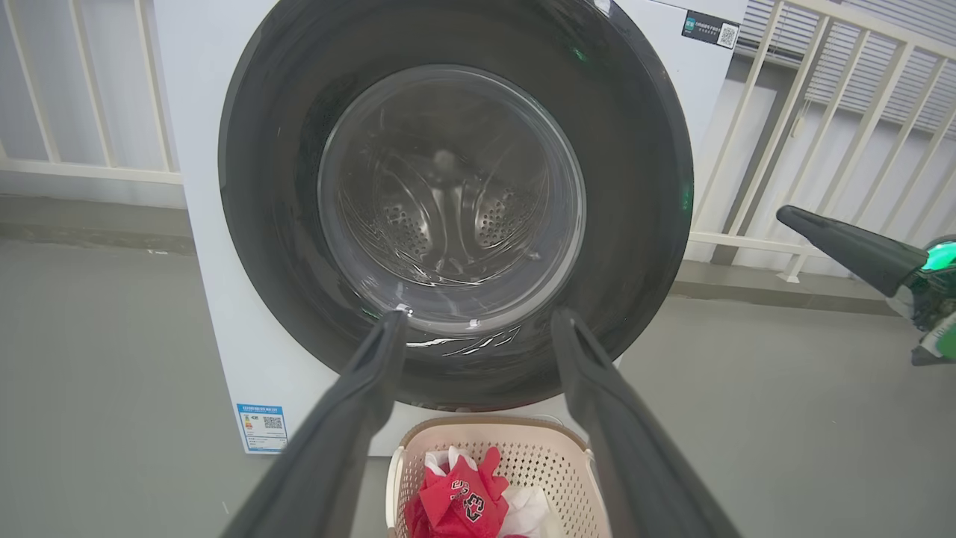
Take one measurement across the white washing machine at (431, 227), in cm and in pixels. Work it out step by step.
Real size ≈ 53.2 cm
Endpoints: (193, 227), (688, 227)
Size in pixels = 688 - 193 = 495 px
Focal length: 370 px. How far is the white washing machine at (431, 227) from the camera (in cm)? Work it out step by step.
Depth = focal length * real size / size in pixels = 370 * 53.2 / 495 = 39.8 cm
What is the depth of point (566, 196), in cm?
41.5
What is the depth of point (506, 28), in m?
0.331
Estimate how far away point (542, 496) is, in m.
0.558
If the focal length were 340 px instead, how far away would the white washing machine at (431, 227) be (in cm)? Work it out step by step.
Depth = focal length * real size / size in pixels = 340 * 53.2 / 495 = 36.5 cm
